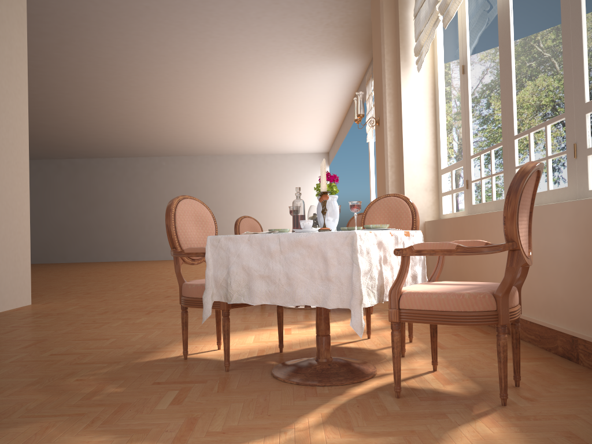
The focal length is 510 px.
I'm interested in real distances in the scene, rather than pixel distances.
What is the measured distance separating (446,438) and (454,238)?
114 inches

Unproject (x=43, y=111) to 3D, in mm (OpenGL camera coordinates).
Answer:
(-6278, 2895, -12755)

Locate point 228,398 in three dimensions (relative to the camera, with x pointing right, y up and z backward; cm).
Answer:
(-28, -70, -212)

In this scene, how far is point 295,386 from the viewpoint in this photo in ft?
7.43

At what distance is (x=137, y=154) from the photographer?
19109mm

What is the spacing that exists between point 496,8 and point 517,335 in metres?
2.65

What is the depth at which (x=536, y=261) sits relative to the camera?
2907mm

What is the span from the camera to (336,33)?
839 centimetres

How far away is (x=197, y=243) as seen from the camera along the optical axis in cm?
299

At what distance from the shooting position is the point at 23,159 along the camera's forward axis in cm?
571

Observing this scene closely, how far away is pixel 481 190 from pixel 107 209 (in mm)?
17919

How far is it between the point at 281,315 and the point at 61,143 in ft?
52.5

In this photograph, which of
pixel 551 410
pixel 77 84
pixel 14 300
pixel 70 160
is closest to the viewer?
pixel 551 410

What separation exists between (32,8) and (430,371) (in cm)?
746

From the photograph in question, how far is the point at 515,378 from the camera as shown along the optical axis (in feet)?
7.10

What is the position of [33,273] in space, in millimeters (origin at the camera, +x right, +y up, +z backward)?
(-6498, -1111, -12678)

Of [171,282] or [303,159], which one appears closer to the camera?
[171,282]

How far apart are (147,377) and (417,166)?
3670 millimetres

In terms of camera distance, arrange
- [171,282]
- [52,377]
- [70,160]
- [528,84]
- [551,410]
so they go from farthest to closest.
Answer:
[70,160] > [171,282] > [528,84] > [52,377] > [551,410]

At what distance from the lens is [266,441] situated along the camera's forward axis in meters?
1.66

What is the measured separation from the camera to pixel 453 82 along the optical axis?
15.5ft

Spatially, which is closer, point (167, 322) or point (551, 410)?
point (551, 410)

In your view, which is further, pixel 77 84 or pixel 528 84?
pixel 77 84
